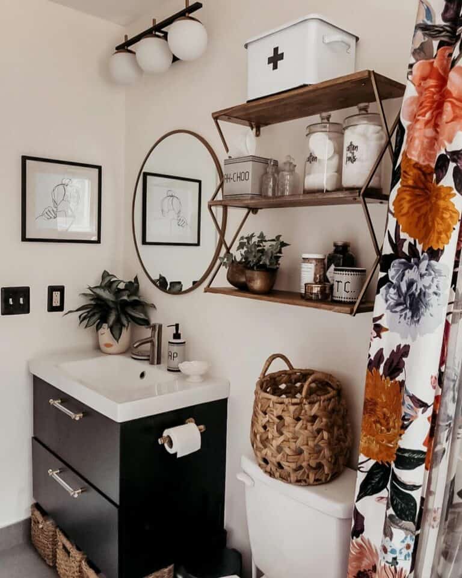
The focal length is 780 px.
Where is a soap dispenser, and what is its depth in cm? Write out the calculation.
Position in the image: (175, 350)
Edge pixels: (174, 371), (178, 323)
Size in pixels = sqrt((178 - 174)^2 + (371 - 323)^2) = 48 px
Physical size ≈ 17.4 cm
Distance = focal length * physical size / size in pixels = 780 * 17.4 / 48 = 282.7 cm
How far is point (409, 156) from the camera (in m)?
1.841
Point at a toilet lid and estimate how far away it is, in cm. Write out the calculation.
Position in the image: (311, 495)
Edge pixels: (243, 469), (352, 502)
Size in pixels = sqrt((352 - 243)^2 + (502 - 469)^2) = 114 px
Physical size ≈ 31.7 cm
Distance = focal length * physical size / size in pixels = 780 * 31.7 / 114 = 216.9 cm
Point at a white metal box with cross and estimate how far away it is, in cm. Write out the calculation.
Position in the image: (298, 55)
Edge pixels: (247, 72), (358, 37)
Size in pixels = sqrt((358 - 247)^2 + (72 - 37)^2) = 116 px
Physical size ≈ 32.3 cm
Distance = focal length * physical size / size in pixels = 780 * 32.3 / 116 = 217.2 cm
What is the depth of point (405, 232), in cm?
185.5
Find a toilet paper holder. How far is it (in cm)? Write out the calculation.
Position in the image: (169, 439)
Edge pixels: (159, 442), (204, 425)
Size in pixels = sqrt((204 - 159)^2 + (442 - 425)^2) = 48 px
Physical size ≈ 15.4 cm
Distance = focal length * physical size / size in pixels = 780 * 15.4 / 48 = 250.2 cm
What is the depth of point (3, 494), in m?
3.035
